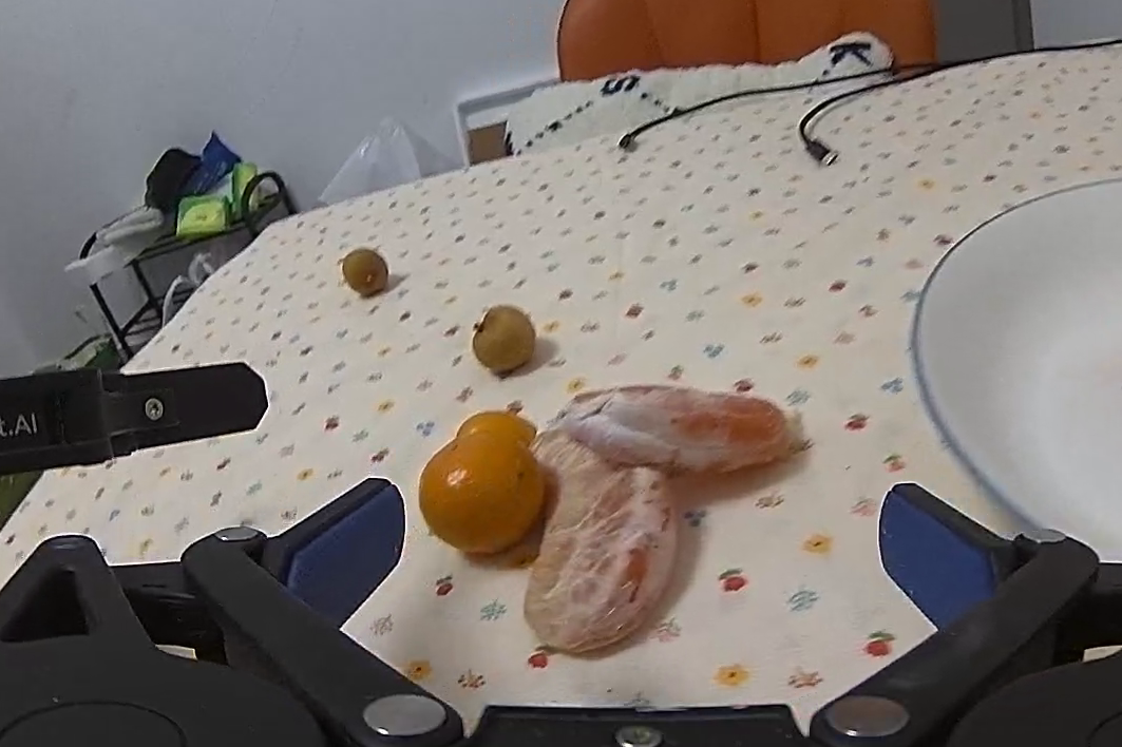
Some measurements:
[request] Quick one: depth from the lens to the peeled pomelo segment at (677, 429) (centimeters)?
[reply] About 22.3 cm
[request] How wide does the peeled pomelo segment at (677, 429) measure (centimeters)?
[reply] About 2.5 cm
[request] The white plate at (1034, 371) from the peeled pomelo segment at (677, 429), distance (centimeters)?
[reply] About 12.1 cm
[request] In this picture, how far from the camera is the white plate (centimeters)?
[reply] About 23.7 cm
